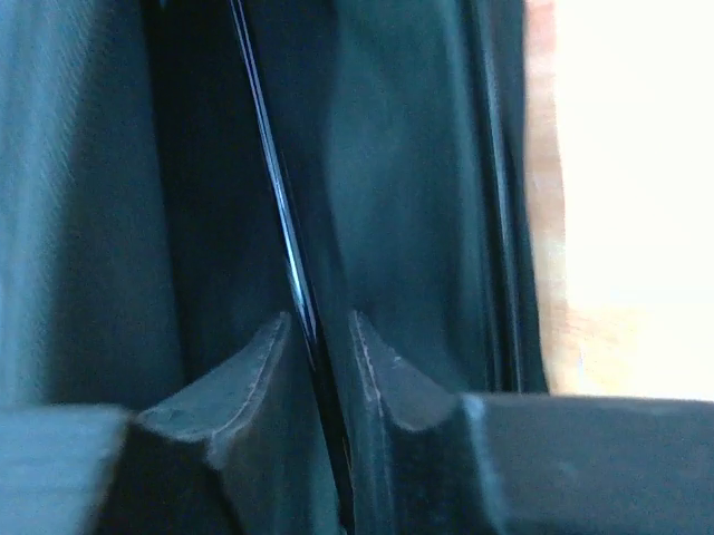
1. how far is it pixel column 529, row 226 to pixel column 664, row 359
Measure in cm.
4.4 cm
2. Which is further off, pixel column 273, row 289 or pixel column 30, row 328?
Pixel column 273, row 289
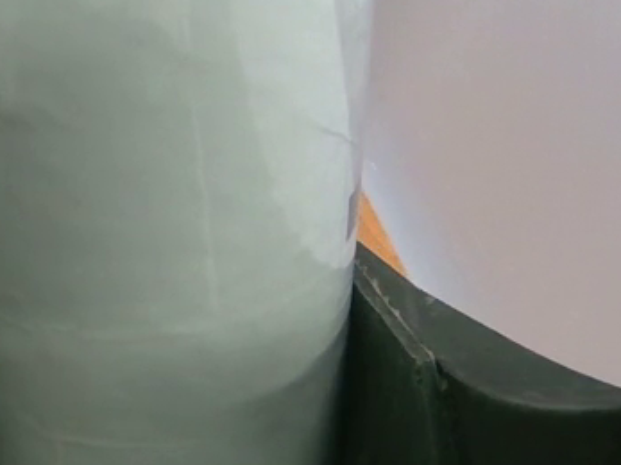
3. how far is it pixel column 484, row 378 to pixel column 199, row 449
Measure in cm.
3.3 cm
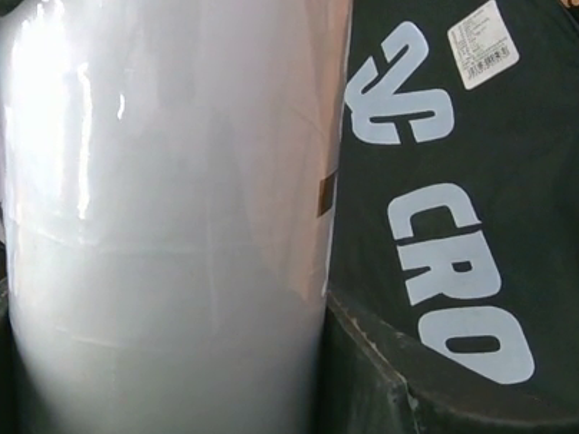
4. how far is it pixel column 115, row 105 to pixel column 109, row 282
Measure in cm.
2.7 cm
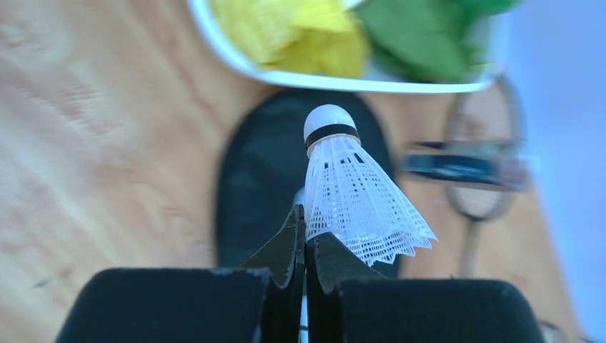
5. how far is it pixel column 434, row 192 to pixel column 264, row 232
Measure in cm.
26.8 cm
